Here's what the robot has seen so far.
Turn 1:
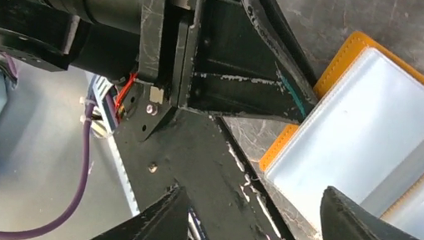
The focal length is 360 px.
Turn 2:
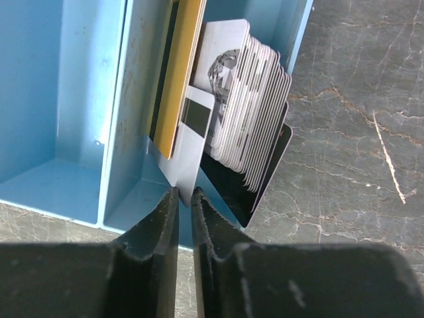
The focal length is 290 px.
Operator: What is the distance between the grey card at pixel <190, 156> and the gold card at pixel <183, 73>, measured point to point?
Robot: approx 4.2 cm
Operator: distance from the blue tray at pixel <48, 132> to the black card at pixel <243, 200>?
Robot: It comes to 15.2 cm.
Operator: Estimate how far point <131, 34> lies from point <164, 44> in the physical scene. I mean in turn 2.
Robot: It comes to 5.5 cm.
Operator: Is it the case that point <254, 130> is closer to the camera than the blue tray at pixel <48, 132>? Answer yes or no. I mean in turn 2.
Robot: Yes
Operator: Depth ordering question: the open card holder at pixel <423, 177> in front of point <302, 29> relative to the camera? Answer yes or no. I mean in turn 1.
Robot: Yes
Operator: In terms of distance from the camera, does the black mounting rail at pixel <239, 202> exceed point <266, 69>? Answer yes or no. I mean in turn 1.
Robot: Yes
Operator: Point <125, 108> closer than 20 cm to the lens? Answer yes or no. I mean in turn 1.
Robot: No
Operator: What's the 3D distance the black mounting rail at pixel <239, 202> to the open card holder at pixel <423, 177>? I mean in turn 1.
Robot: approx 12.8 cm
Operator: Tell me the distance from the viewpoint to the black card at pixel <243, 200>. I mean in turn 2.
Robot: The black card at pixel <243, 200> sits about 13.9 cm away.
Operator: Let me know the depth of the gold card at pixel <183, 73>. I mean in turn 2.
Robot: 14.4 cm from the camera.
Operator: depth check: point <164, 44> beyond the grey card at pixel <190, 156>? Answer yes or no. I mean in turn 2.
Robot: Yes
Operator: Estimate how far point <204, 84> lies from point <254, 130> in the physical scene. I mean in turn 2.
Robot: It's about 3.4 cm.
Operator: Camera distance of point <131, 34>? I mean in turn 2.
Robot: The depth is 12.4 cm.
